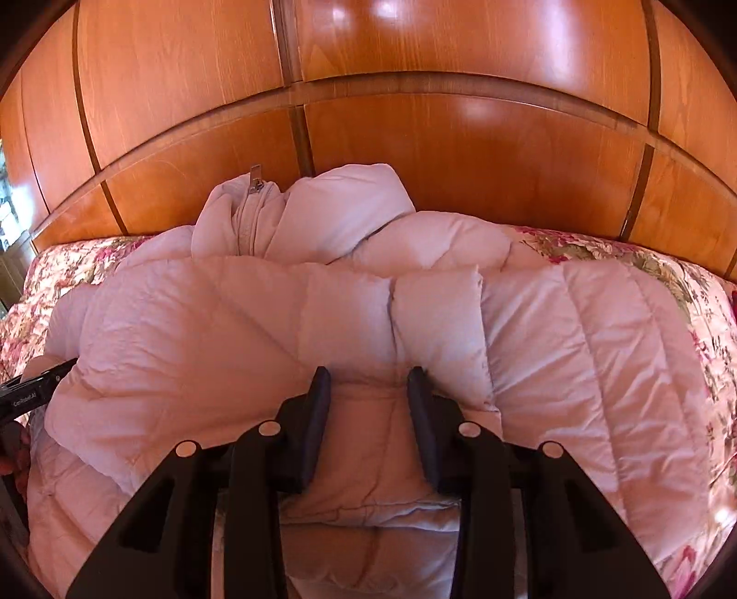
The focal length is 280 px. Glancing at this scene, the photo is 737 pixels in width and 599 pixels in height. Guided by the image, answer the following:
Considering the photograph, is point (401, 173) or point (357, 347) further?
point (401, 173)

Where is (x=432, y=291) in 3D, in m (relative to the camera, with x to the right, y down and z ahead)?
(0.027, -0.007, 0.117)

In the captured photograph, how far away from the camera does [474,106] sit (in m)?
0.198

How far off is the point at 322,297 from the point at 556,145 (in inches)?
10.75

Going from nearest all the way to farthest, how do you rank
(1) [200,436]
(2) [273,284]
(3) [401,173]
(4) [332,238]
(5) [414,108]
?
1. (1) [200,436]
2. (2) [273,284]
3. (4) [332,238]
4. (5) [414,108]
5. (3) [401,173]

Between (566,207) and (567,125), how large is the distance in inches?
3.73

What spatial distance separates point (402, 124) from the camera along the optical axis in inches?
8.84

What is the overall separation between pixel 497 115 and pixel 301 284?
23.6cm

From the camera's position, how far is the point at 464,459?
0.070 m

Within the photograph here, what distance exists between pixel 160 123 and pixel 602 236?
57.0cm

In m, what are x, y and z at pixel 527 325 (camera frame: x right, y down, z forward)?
(0.072, 0.008, 0.114)

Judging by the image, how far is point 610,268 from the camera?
0.111m

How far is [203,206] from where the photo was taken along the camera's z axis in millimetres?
314

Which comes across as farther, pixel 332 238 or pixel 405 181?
pixel 405 181

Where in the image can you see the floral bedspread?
(691,276)

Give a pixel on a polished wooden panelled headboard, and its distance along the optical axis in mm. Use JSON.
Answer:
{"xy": [414, 115], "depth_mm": 216}

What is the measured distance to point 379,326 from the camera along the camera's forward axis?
122mm

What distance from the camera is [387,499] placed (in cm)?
8.0

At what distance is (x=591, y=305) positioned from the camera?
0.342ft
